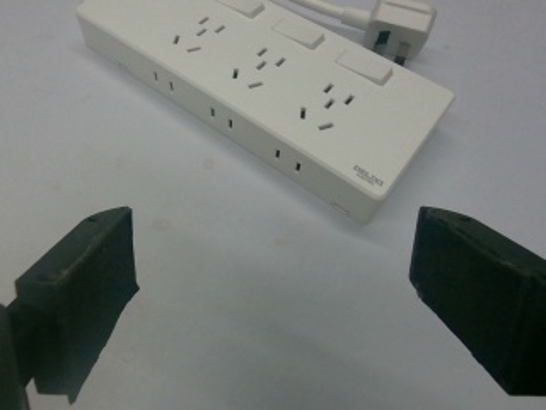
Find the distance between the strip located at (261, 84) and the camera. Round it. 20 centimetres.
How far is the spot at pixel (231, 190) from where the picture was taken? Round it. 19 centimetres.
What's the z-distance of the spot at pixel (543, 221) from the camera? Round it. 20 centimetres.
So is the spot at pixel (342, 185) further from the camera than 30 centimetres, would you say? No.
Tell me the distance from the viewpoint to the spot at pixel (348, 199). Round it. 18 centimetres.
Say which is nearer to the lens: the spot at pixel (46, 347) or the spot at pixel (258, 222). The spot at pixel (46, 347).
